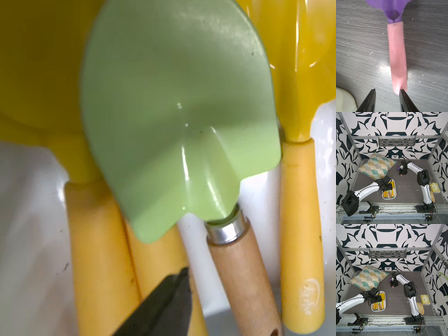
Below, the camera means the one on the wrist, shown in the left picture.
The photo places point column 164, row 152 at a depth of 12 cm.
For point column 297, row 142 versus point column 201, row 54, closer to the camera is point column 201, row 54.
The range from the camera to the green shovel at column 177, row 94 is 11 cm.
Point column 118, row 24 and the green shovel at column 177, row 94 sit about 3 cm from each other.
Of the pair point column 118, row 24 and point column 159, row 243, the one farther out is point column 159, row 243.
Point column 70, row 313 is at a depth of 17 cm.
As the crow flies, point column 98, row 143 to point column 201, row 54 is 4 cm.
